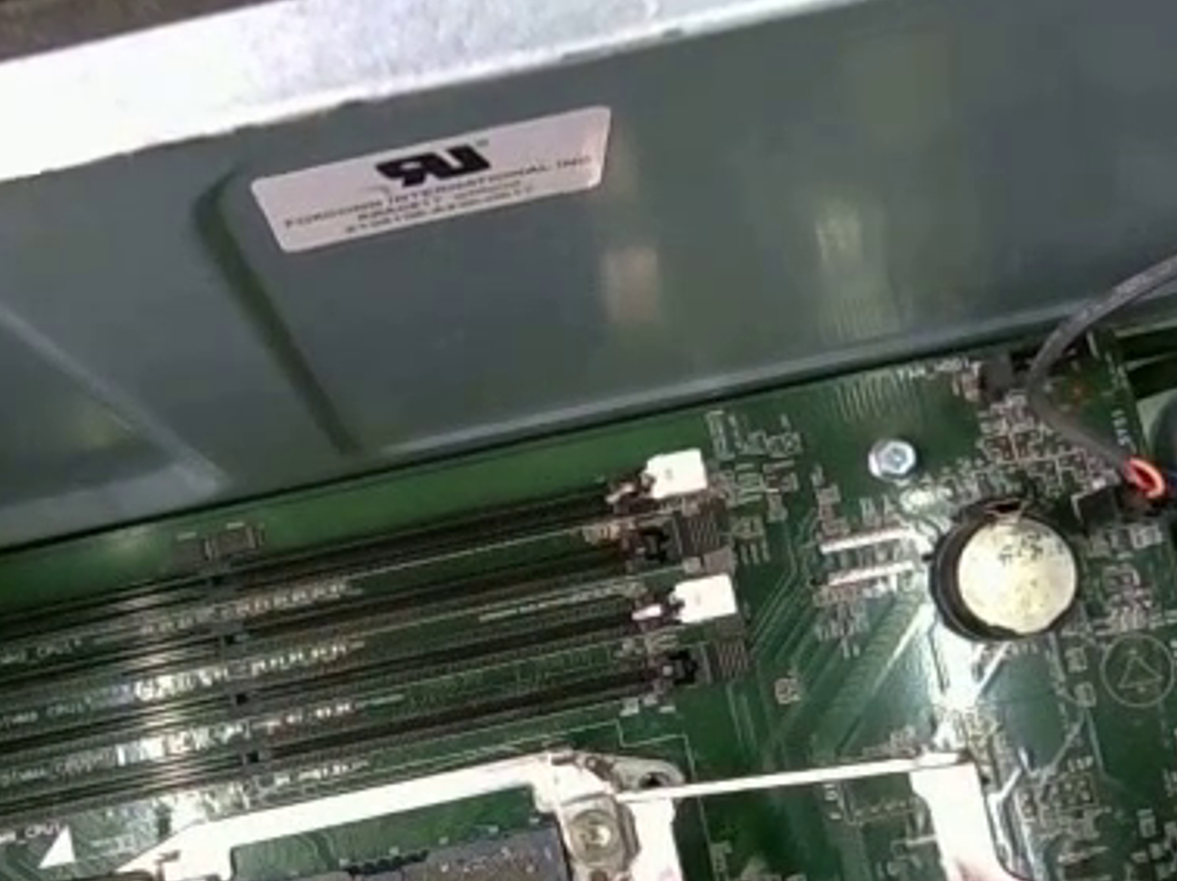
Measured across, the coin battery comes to 1.0 inches.
